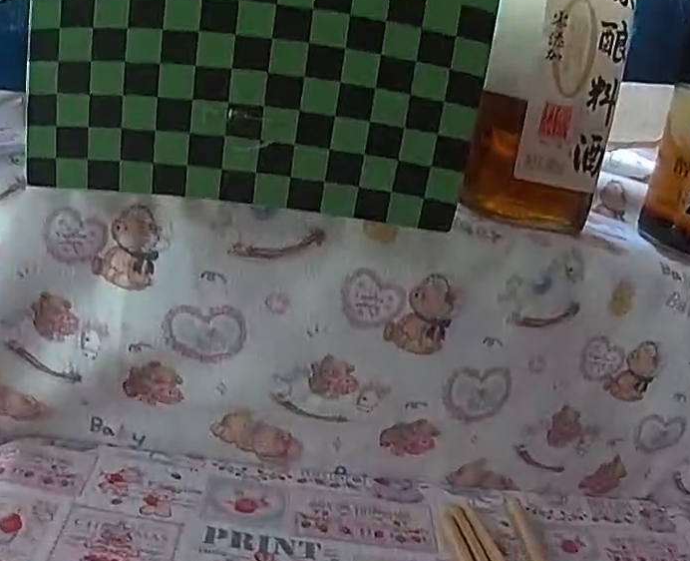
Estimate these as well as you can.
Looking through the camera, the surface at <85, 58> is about 0.207 meters away.
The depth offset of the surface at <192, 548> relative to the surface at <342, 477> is -0.071 meters.
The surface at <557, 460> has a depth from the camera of 0.322 meters.
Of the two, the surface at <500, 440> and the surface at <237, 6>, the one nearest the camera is the surface at <237, 6>.
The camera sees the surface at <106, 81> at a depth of 0.211 meters.
